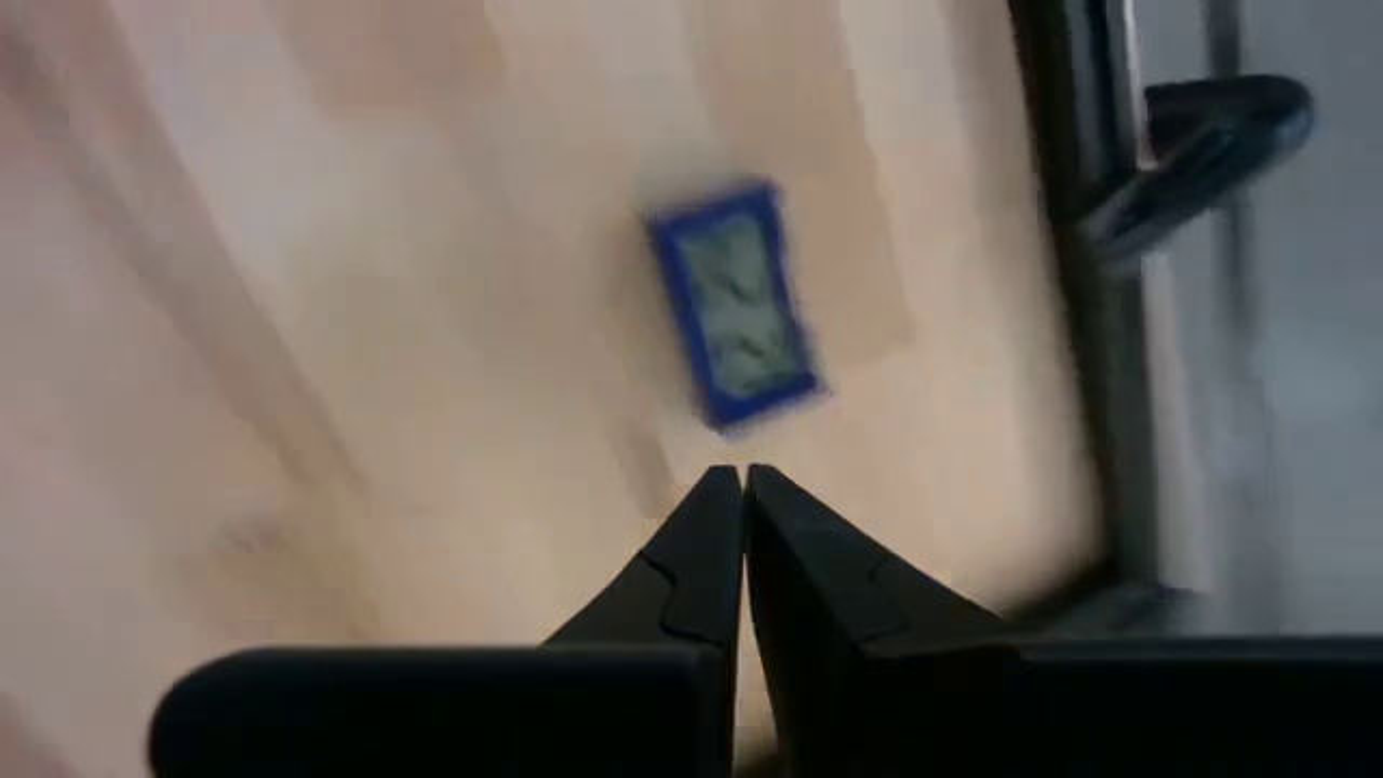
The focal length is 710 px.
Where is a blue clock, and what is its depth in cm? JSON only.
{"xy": [718, 240], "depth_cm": 18.5}
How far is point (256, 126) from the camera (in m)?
0.16
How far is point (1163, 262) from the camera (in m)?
0.21
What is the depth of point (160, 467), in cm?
17.3
